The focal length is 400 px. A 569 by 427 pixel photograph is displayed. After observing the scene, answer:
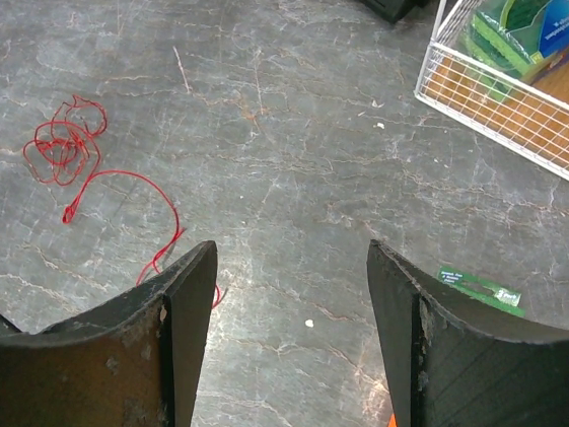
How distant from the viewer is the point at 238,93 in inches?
16.72

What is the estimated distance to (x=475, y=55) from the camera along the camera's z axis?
34.8cm

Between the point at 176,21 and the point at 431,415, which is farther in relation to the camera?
the point at 176,21

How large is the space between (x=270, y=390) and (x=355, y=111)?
10.84 inches

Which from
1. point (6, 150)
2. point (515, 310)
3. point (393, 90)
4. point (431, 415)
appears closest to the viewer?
point (431, 415)

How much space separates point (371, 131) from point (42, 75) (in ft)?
1.283

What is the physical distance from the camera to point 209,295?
137 mm

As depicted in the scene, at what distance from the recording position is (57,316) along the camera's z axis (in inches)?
15.15

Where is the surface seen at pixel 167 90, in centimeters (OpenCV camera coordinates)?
(-12.9, -13.6, 43.9)

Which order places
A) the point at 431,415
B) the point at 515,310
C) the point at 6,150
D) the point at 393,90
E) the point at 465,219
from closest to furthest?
1. the point at 431,415
2. the point at 515,310
3. the point at 465,219
4. the point at 393,90
5. the point at 6,150

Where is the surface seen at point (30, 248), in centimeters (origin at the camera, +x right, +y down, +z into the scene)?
(-25.8, 3.6, 40.8)

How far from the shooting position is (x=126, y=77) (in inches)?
17.79

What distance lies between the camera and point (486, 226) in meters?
0.351

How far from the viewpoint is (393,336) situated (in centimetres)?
11.2

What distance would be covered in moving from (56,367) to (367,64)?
420 millimetres

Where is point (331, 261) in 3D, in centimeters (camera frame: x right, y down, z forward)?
(4.3, 4.3, 36.2)

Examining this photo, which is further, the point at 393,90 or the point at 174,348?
the point at 393,90

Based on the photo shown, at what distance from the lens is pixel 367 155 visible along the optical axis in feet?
1.263

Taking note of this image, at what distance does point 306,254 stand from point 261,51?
0.233 metres

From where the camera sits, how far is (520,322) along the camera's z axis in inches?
2.99

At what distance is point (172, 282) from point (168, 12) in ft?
1.512

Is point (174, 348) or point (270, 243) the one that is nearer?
point (174, 348)

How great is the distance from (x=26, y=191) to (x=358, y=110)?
36.2 centimetres
